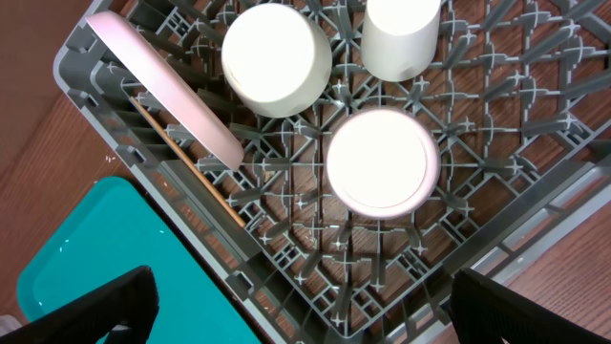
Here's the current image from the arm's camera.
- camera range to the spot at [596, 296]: 32.7 centimetres
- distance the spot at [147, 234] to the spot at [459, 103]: 45.4 centimetres
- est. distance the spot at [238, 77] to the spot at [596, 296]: 44.0 centimetres
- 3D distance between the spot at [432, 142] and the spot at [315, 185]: 16.0 centimetres
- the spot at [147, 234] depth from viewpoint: 45.6 centimetres
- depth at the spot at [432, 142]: 27.1 centimetres
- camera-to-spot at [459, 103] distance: 34.9 centimetres
